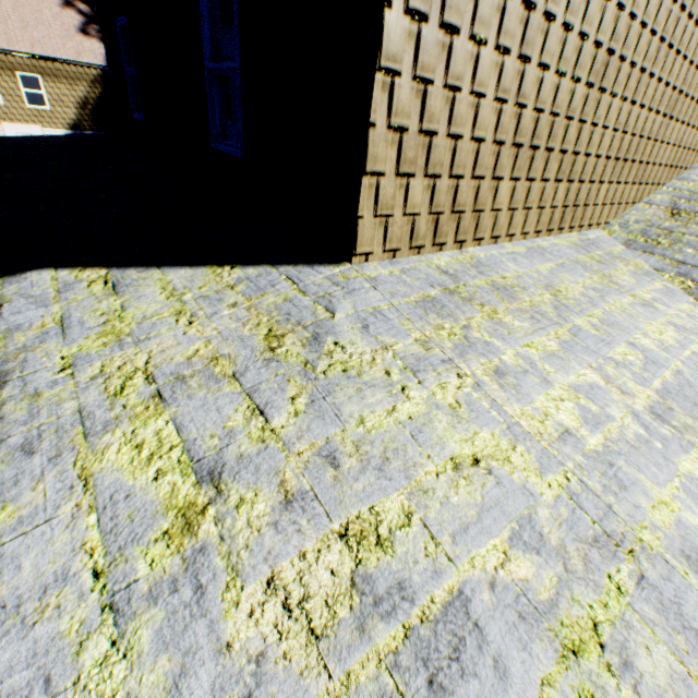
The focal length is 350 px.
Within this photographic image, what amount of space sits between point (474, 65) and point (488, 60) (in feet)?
0.48

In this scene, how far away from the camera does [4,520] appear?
52.2 inches

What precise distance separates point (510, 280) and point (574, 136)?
198 centimetres

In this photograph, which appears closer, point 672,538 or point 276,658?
point 276,658

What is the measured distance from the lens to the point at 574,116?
143 inches

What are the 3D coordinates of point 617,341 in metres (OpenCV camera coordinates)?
(2.26, -0.06, 2.94)

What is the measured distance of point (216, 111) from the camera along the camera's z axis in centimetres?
429

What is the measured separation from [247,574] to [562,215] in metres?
5.28

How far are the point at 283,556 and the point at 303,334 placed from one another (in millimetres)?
1243

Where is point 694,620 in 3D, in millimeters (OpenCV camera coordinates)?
(1373, 1078, 1388)

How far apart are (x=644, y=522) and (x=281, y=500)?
171 cm

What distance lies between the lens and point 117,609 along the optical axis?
3.59ft

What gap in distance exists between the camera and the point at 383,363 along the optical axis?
2062mm

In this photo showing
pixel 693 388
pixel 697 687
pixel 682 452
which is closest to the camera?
pixel 697 687

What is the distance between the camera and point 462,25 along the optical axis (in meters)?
2.35

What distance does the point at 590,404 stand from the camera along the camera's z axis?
2234 mm

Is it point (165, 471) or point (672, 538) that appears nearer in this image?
point (165, 471)

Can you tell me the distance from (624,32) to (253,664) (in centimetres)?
557

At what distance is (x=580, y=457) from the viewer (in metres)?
1.88

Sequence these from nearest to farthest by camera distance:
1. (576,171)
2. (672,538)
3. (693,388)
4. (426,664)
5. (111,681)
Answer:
(111,681)
(426,664)
(672,538)
(693,388)
(576,171)

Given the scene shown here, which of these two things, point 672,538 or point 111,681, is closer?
point 111,681

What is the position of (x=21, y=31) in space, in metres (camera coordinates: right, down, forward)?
(-17.75, -17.22, 18.91)

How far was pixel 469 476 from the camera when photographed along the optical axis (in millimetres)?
1633
